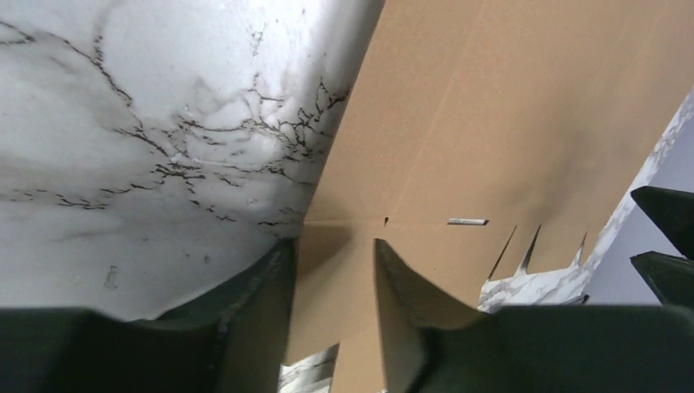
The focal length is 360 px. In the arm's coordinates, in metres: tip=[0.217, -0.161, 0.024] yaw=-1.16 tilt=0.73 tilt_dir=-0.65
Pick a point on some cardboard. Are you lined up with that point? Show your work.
Cardboard: at (519, 94)
Where the gripper would land if lowered vertically: (322, 236)
Error right in the picture ≈ 0.143 m
Error up in the picture ≈ 0.039 m
Picture right, in the arm's axes = (cos(yaw), sin(yaw)) = (cos(-1.16), sin(-1.16)) = (0.399, -0.917)
Picture up, in the arm's axes = (-sin(yaw), cos(yaw)) = (0.917, 0.399)
Move = error right · picture right + error up · picture up = 0.143 · (0.399, -0.917) + 0.039 · (0.917, 0.399) = (0.093, -0.116) m
New position = tip + move = (0.217, -0.161) + (0.093, -0.116) = (0.310, -0.277) m
Distance to move = √(0.093² + (-0.116)²) = 0.149 m
Lined up (within 0.02 m)? 0.149 ≥ 0.02, so no
